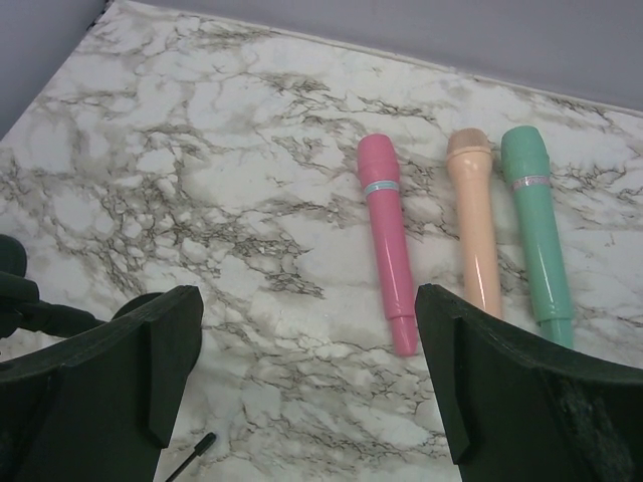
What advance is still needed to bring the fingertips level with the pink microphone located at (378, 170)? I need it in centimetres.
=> About 24.5 cm along the axis.
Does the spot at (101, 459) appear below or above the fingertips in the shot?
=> The spot at (101, 459) appears below the fingertips in the shot.
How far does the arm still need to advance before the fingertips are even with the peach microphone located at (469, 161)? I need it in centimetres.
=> Something like 24.0 cm.
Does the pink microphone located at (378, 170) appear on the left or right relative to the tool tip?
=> I'm going with right.
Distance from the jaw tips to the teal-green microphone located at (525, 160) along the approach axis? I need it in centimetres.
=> Still 23.6 cm.
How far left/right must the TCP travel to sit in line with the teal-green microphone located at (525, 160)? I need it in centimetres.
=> 21.1 cm right, roughly.
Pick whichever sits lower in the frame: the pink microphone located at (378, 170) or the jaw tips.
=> The jaw tips are lower in the frame.
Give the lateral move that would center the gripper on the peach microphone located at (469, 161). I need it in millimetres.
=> Maybe 156 mm right.
